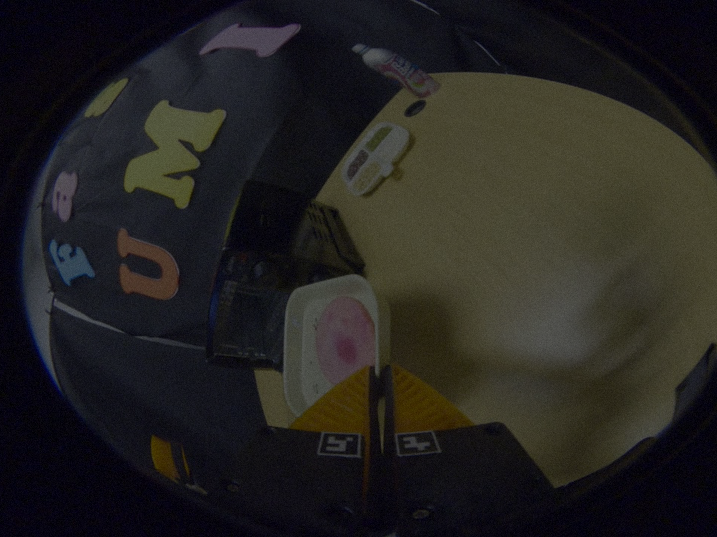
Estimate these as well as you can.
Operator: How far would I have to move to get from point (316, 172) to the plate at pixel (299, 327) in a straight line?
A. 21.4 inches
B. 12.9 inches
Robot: A
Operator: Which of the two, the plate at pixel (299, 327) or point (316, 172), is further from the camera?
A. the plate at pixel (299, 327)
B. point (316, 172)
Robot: B
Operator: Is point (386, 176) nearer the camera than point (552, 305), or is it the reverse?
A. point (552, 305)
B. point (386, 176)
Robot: A
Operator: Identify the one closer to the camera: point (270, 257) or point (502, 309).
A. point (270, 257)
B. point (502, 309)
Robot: B
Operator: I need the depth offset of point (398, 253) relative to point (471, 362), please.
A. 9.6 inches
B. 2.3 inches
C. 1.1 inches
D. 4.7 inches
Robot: D
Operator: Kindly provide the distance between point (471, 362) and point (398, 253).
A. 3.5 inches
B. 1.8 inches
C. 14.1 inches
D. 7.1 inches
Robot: D
